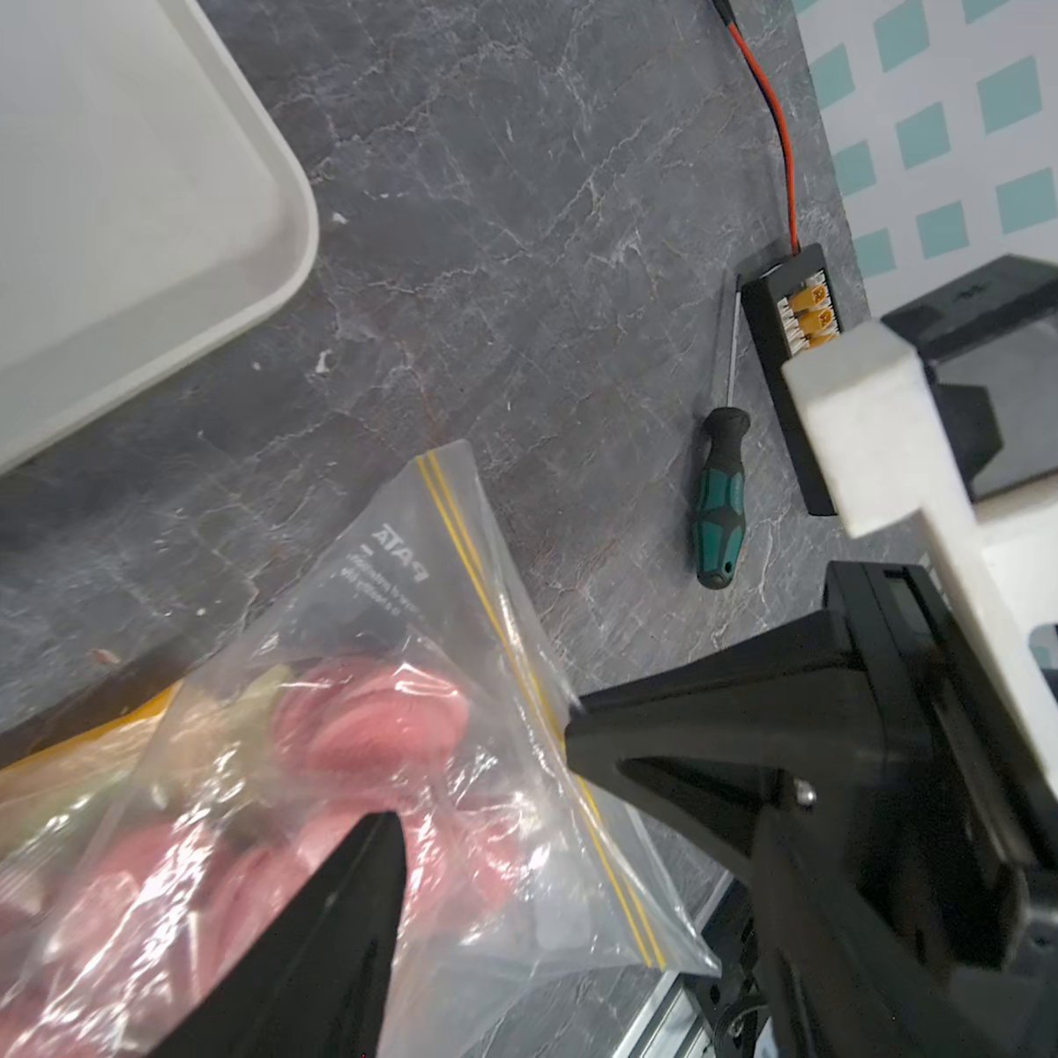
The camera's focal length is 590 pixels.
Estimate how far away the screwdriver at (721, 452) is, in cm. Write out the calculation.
Real size ≈ 16.7 cm
Edge pixels: (716, 589), (729, 271)
Size in the image = √((729 − 716)² + (589 − 271)²) = 318 px
Distance = focal length × real size / size in the image = 590 × 16.7 / 318 = 31.0 cm
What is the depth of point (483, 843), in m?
0.18
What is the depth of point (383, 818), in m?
0.09
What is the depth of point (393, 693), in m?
0.18
